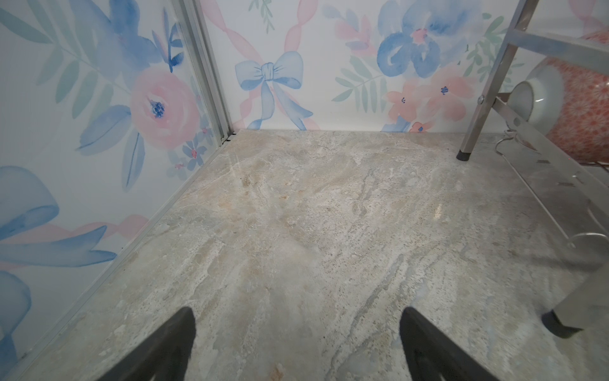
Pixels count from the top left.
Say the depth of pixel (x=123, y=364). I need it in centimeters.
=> 6 centimeters
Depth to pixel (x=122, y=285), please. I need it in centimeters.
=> 22 centimeters
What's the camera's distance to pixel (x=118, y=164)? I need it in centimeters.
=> 30 centimeters
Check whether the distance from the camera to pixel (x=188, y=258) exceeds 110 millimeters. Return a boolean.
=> True
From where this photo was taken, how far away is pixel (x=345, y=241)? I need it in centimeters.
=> 23 centimeters
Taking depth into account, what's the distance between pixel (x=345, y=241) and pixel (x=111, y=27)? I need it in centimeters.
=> 39 centimeters
